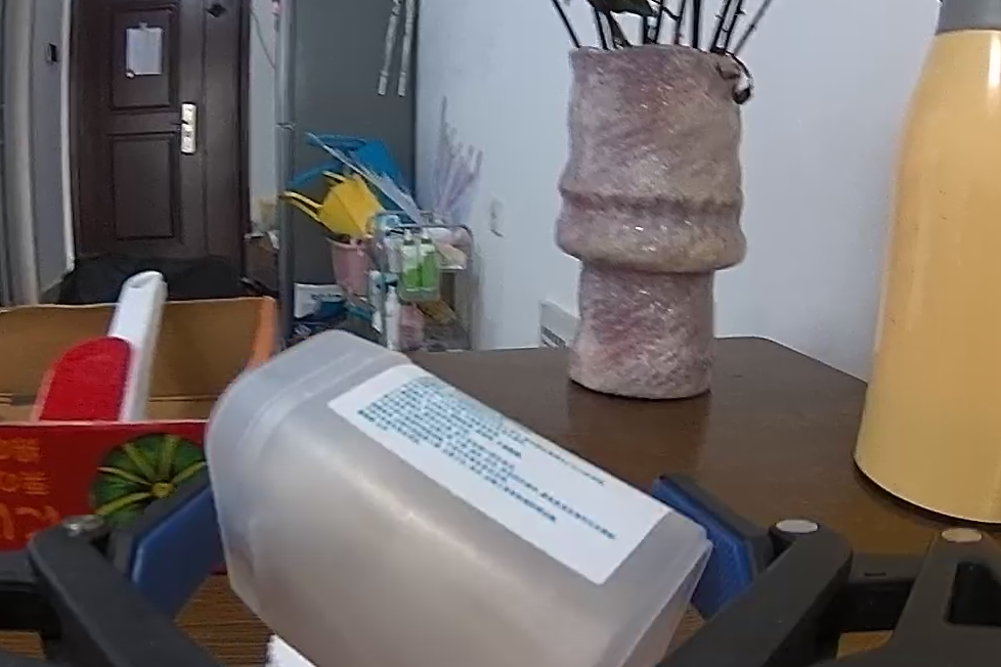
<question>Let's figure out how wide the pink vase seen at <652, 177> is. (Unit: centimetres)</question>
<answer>12.7 centimetres</answer>
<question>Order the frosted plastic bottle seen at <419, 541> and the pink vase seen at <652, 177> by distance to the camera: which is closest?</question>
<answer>The frosted plastic bottle</answer>
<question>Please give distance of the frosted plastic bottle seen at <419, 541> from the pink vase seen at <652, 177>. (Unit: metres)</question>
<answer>0.422 metres</answer>
